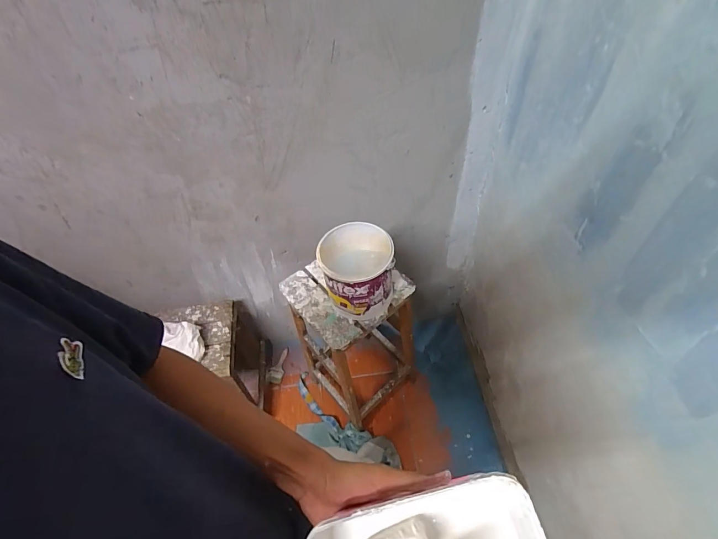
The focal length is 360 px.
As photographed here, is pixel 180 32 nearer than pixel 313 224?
Yes

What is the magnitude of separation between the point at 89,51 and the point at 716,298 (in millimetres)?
1222

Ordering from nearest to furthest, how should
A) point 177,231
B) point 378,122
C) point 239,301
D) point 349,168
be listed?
point 378,122 < point 349,168 < point 177,231 < point 239,301

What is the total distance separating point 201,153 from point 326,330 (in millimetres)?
576

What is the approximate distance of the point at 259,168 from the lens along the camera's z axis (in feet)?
3.289

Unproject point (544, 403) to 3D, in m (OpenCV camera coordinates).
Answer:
(0.486, 0.353, 0.953)

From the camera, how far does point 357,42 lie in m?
0.762

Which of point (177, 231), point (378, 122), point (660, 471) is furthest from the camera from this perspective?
point (177, 231)

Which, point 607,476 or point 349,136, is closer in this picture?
point 607,476

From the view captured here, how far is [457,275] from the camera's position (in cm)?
144.5

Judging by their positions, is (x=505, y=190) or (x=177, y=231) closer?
(x=505, y=190)

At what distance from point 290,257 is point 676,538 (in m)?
1.142

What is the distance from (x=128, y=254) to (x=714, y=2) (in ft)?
4.664

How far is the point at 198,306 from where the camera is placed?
1320 millimetres

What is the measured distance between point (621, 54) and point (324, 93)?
569 millimetres

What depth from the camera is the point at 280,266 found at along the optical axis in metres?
1.329

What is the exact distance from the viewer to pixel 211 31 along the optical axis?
769mm

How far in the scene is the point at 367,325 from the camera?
0.958m

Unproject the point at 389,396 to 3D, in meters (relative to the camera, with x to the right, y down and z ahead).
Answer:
(0.129, 0.533, 1.528)

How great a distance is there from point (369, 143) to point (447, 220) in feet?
1.301

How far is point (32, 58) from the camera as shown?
2.608 feet

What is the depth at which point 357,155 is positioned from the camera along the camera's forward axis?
0.991 m

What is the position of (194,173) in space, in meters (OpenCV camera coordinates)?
(-0.452, -0.265, 1.000)
